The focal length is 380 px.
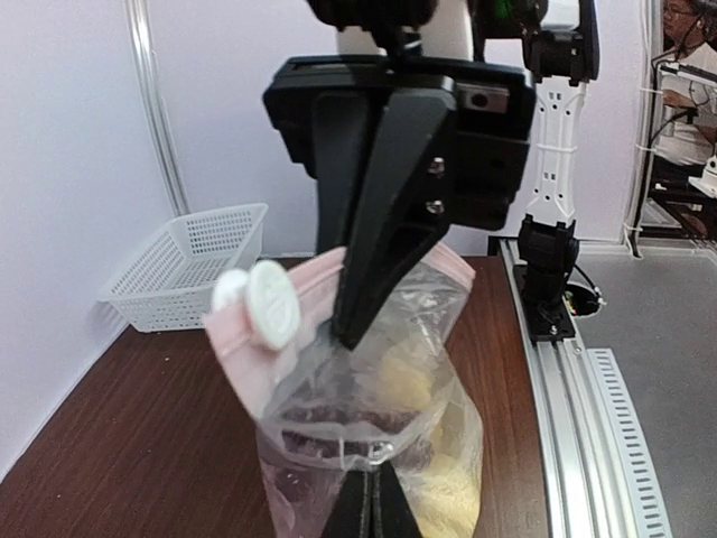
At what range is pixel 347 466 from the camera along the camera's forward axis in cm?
8.3

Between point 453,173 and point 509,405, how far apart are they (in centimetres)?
36.3

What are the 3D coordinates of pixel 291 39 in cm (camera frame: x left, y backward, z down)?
(14.5, -60.7, -45.6)

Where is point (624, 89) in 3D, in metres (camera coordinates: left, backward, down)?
(-0.480, -0.532, -0.358)

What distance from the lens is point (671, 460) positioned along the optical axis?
0.950 ft

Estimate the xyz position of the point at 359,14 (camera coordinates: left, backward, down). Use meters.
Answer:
(0.003, -0.086, -0.073)

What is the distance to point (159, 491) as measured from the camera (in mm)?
342

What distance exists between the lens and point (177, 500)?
1.095 feet

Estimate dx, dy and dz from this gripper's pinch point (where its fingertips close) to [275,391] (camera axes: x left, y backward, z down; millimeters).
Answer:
(23, 7, -26)

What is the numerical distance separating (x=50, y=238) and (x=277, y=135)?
1.571 ft

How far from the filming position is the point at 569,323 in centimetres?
49.9

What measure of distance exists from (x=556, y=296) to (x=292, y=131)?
0.499 metres

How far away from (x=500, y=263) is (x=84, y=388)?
77.2 centimetres

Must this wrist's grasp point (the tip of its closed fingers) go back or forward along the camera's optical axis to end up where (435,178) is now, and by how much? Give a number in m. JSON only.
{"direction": "forward", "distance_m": 0.028}

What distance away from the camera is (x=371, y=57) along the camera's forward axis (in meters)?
0.123

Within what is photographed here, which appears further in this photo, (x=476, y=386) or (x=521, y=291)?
(x=521, y=291)

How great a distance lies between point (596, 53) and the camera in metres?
0.328

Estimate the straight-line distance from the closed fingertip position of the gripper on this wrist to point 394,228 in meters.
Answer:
0.069

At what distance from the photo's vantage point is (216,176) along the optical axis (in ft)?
2.588

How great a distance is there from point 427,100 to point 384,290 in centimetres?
6.0

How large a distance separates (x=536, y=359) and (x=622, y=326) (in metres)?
0.166

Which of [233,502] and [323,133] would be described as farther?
[233,502]

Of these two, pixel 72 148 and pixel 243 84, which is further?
pixel 243 84

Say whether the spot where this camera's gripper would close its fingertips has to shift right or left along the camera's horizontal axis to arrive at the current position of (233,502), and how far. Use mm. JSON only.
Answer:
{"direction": "left", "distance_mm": 143}

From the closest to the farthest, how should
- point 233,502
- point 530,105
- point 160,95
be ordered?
point 530,105
point 233,502
point 160,95

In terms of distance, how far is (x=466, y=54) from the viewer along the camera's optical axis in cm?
11.5

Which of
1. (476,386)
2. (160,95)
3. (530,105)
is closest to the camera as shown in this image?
(530,105)
